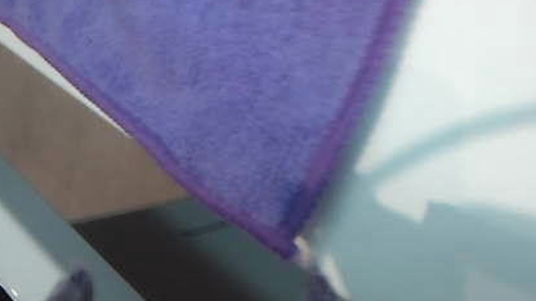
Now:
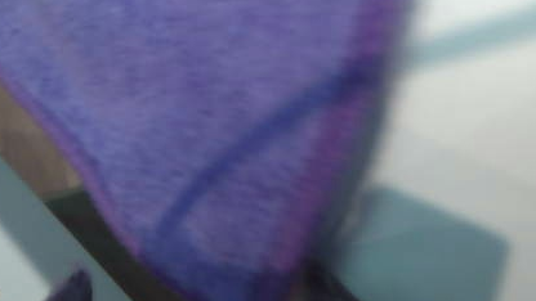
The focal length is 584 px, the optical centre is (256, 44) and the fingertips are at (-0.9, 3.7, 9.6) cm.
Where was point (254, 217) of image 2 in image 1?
[296, 151]
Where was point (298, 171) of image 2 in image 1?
[331, 117]
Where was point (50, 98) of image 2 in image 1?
[118, 92]
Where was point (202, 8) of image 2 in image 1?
[262, 17]
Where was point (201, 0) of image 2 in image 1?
[263, 12]
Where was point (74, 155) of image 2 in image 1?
[137, 132]
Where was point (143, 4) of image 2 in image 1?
[216, 15]
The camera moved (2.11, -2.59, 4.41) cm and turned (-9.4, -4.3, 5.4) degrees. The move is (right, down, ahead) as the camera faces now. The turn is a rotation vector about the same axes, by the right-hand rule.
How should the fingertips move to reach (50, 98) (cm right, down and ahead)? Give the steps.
Match in image 1: (118, 92)
Lens distortion: small
With the camera's turn undone = (118, 92) rotated by (9.4, 4.3, -5.4) degrees = (164, 7)
Disparity in x = 164 - 50 = 114 px
Pixels from centre = 164 - 256 = -92 px
Depth = (focal length * move right - pixels from centre * move ahead) / disparity = (584 * 2.11 - (-92) * 4.41) / 114 = (1232.24 - (-405.72)) / 114 = 1637.96 / 114 = 14.4 cm
Right of the camera = (x - centre x) * depth / focal length = (50 - 256) * 14.4 / 584 = -5.1 cm
Down from the camera = (y - centre y) * depth / focal length = (98 - 44) * 14.4 / 584 = 1.3 cm
From the fingertips = (right, down, depth) - fingertips = (-5.1, 1.3, 14.4) - (-0.9, 3.7, 9.6) = (-4.2, -2.4, 4.8) cm
Between the fingers? no
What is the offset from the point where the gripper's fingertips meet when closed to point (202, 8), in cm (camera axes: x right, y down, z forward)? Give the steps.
Match in image 1: (262, 17)
Lens distortion: small
With the camera's turn undone = (262, 17) rotated by (9.4, 4.3, -5.4) degrees = (299, -83)
Disparity in x = 299 - 202 = 97 px
Pixels from centre = 299 - 256 = 43 px
Depth = (focal length * move right - pixels from centre * move ahead) / disparity = (584 * 2.11 - 43 * 4.41) / 97 = (1232.24 - 189.63) / 97 = 1042.61 / 97 = 10.7 cm
Right of the camera = (x - centre x) * depth / focal length = (202 - 256) * 10.7 / 584 = -1.0 cm
Down from the camera = (y - centre y) * depth / focal length = (8 - 44) * 10.7 / 584 = -0.7 cm
From the fingertips = (right, down, depth) - fingertips = (-1.0, -0.7, 10.7) - (-0.9, 3.7, 9.6) = (-0.1, -4.4, 1.1) cm
Between the fingers? no
